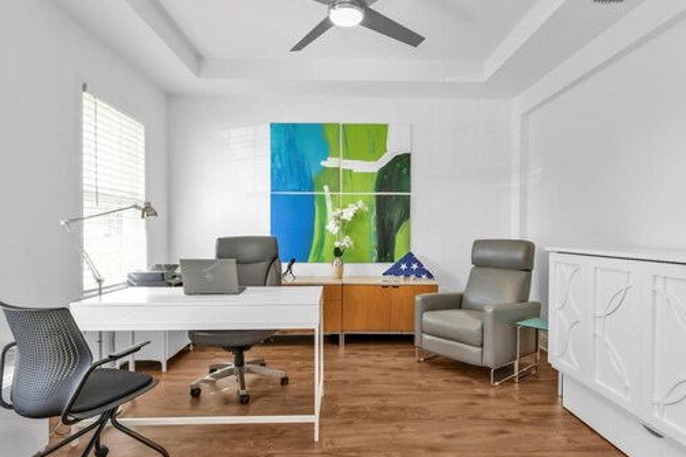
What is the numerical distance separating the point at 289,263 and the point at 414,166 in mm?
1821

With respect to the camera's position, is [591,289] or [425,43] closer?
[591,289]

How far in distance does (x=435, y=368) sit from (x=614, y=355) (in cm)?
162

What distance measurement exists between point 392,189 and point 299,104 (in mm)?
1439

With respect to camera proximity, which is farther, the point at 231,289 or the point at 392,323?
the point at 392,323

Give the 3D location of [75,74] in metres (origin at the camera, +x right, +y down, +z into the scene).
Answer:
(-1.90, -1.09, 3.07)

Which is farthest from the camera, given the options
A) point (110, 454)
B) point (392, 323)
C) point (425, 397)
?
point (392, 323)

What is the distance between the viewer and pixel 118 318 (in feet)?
7.48

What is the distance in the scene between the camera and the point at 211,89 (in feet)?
15.0

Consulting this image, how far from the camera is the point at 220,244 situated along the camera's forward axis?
3425 mm

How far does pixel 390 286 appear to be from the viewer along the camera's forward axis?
4.31 metres

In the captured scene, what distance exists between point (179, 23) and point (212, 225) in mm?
2106

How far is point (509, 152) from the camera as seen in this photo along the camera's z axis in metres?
4.72

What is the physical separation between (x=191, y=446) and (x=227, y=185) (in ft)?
10.0

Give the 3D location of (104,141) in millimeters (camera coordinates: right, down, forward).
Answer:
(-1937, -706, 3489)

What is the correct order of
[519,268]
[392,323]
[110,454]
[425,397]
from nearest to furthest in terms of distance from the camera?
[110,454]
[425,397]
[519,268]
[392,323]

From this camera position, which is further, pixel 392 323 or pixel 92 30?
pixel 392 323

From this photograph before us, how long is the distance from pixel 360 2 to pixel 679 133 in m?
2.11

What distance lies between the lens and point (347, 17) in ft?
8.08

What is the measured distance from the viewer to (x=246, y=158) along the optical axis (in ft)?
15.8

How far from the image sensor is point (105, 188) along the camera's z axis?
349cm

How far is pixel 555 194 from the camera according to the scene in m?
3.93

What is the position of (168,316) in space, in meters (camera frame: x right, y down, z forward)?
(-0.94, 0.48, 2.27)
